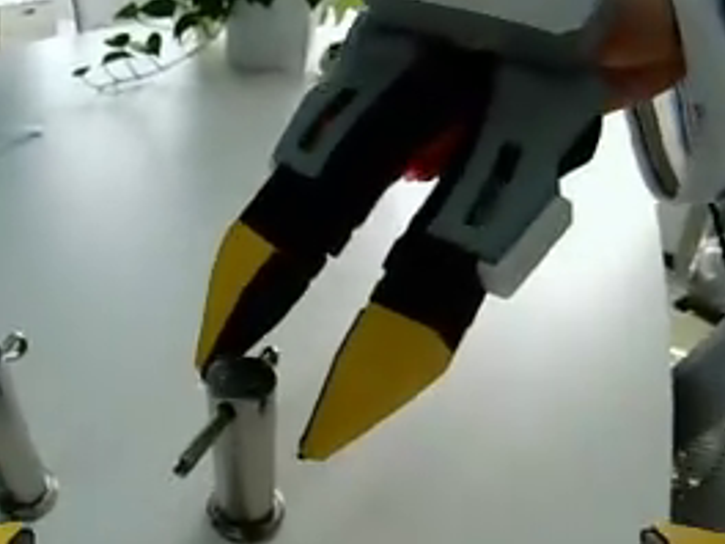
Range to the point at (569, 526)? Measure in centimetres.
Approx. 19.8cm
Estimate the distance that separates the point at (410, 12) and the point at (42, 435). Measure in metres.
Approx. 0.205m
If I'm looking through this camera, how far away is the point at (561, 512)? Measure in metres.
Approx. 0.204m
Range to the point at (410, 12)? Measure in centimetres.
Approx. 16.1cm
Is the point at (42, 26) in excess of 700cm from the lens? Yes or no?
No
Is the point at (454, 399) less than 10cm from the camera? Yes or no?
No
